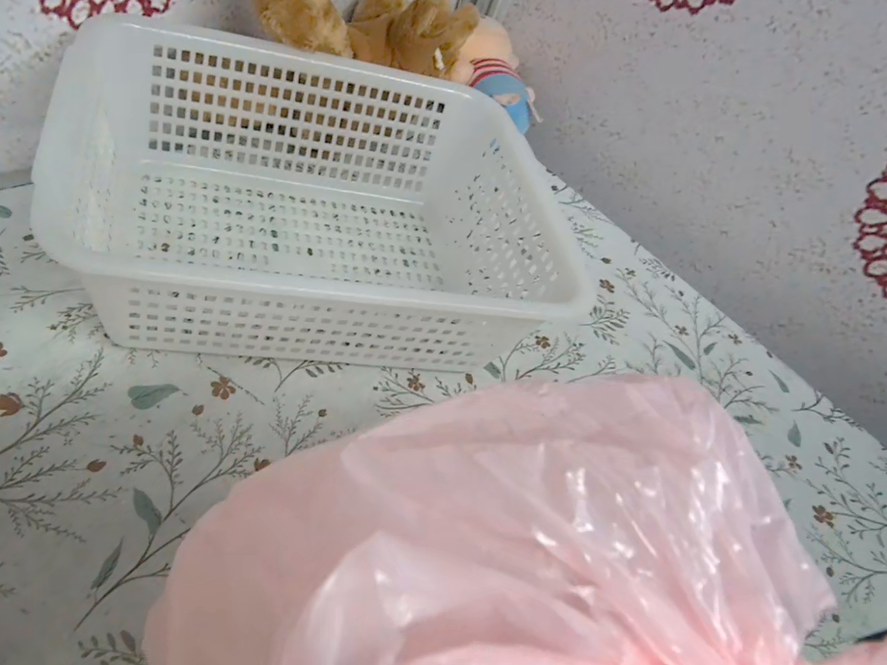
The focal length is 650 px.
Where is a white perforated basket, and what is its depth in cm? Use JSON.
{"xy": [279, 201], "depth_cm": 55.6}
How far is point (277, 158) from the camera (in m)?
0.564
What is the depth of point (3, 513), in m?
0.342
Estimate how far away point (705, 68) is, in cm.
65.5
